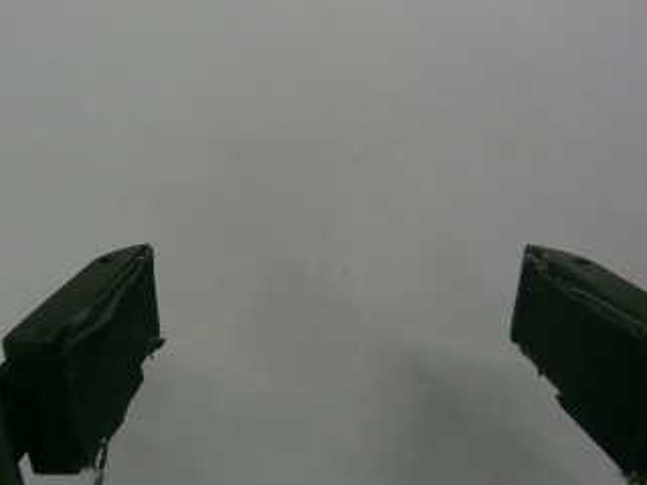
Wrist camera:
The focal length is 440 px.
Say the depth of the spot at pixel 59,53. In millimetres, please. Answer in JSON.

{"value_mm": 189}

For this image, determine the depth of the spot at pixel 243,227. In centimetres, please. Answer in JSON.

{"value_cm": 14.9}

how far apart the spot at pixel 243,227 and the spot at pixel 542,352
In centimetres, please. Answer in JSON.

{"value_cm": 9.7}

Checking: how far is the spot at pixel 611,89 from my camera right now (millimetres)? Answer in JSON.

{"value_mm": 190}

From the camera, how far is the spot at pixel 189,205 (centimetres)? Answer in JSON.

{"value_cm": 15.2}

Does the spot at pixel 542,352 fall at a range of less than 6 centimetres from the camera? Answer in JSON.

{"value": false}

